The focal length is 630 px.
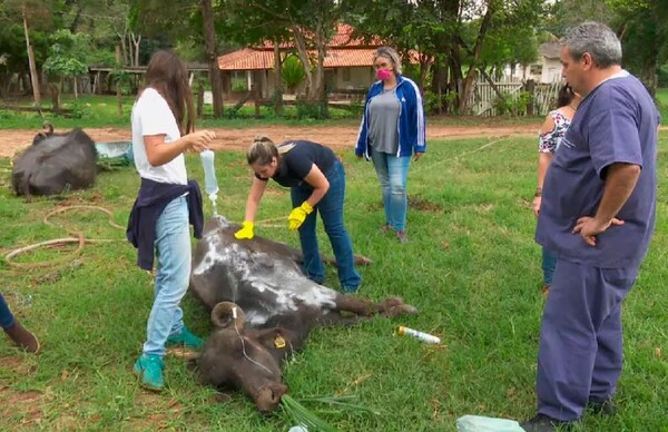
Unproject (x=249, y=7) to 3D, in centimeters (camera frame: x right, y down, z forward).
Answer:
(-270, -671, 2034)

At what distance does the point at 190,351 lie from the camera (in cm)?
368

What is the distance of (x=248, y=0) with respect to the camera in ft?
65.6

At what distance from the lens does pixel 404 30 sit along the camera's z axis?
1808 cm

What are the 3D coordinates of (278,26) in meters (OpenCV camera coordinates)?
(-1.83, -6.31, 21.05)

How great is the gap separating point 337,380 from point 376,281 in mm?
1462

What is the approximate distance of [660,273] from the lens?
4746 millimetres

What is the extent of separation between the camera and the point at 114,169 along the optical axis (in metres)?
9.74

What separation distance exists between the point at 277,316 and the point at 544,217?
1647 mm

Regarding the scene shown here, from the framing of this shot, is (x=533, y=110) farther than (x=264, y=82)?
No

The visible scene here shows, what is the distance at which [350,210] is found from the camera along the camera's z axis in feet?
22.7

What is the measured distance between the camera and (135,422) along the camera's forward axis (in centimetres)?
304

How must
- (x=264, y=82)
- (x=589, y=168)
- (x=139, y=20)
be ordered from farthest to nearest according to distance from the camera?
(x=264, y=82) > (x=139, y=20) > (x=589, y=168)

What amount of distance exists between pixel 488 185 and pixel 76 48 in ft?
102

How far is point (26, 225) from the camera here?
657 centimetres

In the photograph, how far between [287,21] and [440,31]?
5109 millimetres

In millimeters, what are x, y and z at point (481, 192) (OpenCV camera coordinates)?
(1786, -290, 7660)

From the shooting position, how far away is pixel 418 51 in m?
19.6

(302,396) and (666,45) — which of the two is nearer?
(302,396)

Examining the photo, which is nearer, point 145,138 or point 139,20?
point 145,138

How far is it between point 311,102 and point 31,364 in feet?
56.7

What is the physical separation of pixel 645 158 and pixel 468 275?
240 cm

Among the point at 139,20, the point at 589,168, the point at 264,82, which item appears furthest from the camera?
the point at 264,82
